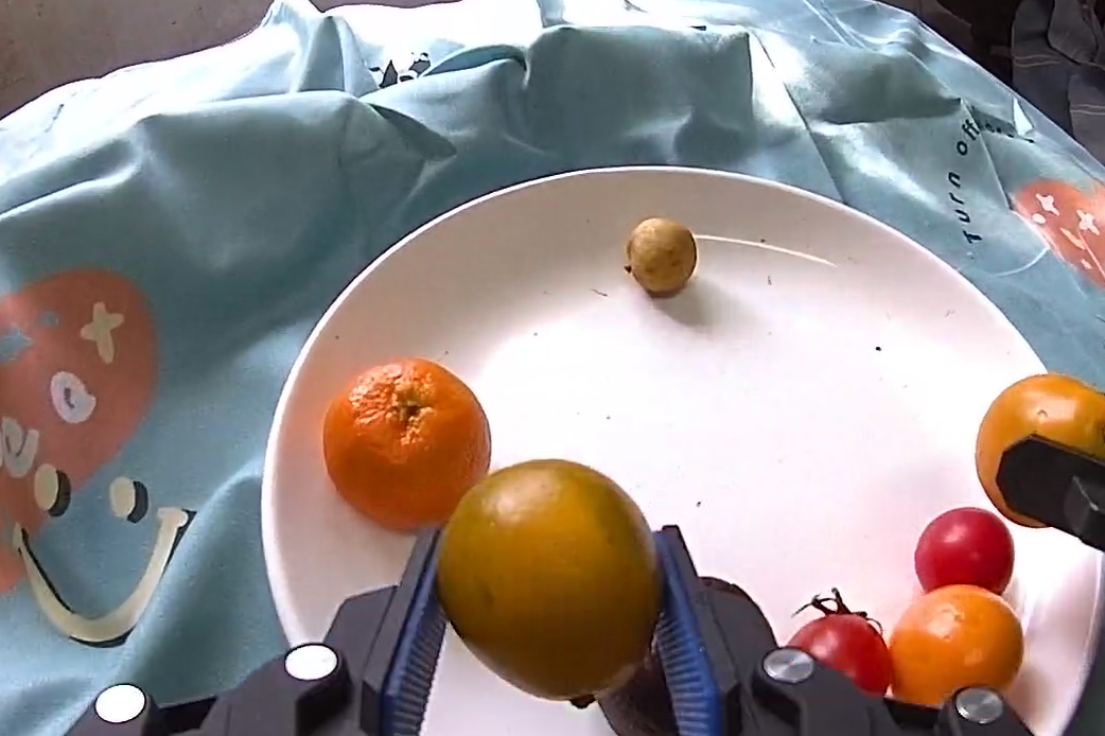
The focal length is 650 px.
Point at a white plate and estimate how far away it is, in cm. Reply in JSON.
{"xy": [797, 407], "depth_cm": 21.1}
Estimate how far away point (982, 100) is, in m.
0.360
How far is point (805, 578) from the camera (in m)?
0.170
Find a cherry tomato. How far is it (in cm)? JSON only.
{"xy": [968, 542], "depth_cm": 14.6}
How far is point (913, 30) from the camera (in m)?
0.435
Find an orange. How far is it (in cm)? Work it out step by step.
Location: (408, 432)
Edge pixels: (351, 504), (458, 378)
Apparent size = sqrt((458 - 351)**2 + (504 - 378)**2) = 165 px
Real size ~ 4.3 cm
Distance = focal length * real size / apparent size = 650 * 4.3 / 165 = 16.9 cm
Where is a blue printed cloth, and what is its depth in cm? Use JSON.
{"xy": [25, 451], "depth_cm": 15.6}
